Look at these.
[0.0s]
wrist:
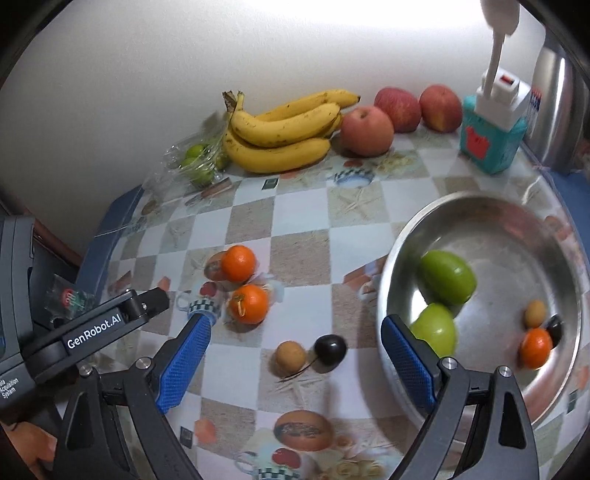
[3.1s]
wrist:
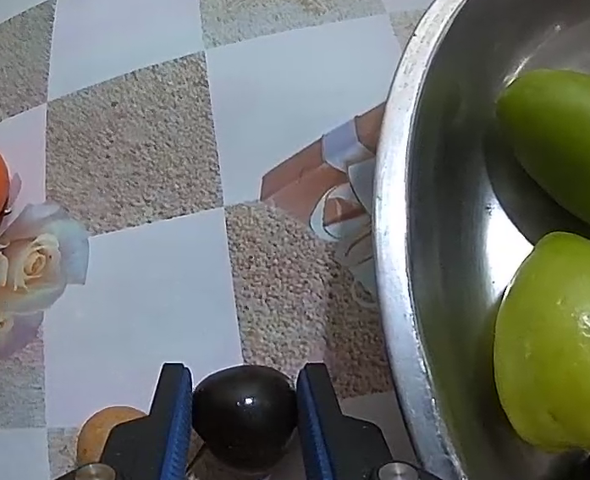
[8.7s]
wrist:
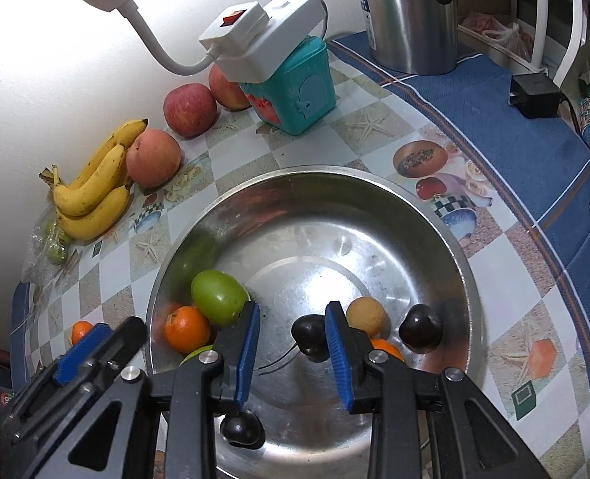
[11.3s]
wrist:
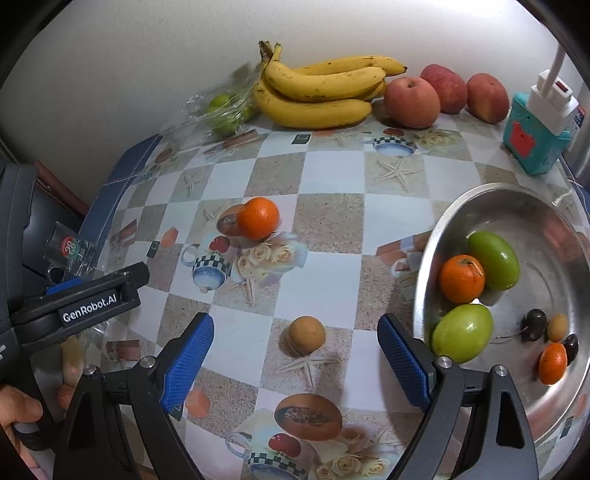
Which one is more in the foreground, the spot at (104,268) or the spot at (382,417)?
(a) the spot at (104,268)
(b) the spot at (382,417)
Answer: b
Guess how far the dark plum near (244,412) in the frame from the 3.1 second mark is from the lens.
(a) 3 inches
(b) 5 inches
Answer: b
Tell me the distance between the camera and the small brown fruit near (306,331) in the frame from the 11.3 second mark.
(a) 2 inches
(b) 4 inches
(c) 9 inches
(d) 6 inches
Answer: d
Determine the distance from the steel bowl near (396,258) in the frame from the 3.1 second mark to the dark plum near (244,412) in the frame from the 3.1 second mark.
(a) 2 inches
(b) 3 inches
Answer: a
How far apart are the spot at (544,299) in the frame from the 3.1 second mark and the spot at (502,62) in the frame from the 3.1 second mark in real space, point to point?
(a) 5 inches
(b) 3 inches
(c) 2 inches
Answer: b
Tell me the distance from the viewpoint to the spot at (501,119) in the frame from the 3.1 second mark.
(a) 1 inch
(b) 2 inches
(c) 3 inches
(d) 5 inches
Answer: d
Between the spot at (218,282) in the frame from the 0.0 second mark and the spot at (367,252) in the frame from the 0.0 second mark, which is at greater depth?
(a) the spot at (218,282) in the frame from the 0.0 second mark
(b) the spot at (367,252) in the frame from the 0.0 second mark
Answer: a
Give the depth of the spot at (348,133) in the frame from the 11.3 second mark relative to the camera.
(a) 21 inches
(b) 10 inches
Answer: b
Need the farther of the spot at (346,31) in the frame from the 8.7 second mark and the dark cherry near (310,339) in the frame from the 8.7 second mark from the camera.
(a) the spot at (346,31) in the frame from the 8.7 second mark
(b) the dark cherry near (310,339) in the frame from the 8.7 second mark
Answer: a
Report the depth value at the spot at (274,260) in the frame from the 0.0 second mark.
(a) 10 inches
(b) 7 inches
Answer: a
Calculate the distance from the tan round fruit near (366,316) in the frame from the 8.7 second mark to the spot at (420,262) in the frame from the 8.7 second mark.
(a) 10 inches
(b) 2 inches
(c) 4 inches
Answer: b
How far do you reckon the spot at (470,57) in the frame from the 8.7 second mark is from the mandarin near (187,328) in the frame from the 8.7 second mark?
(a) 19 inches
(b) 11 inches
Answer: a
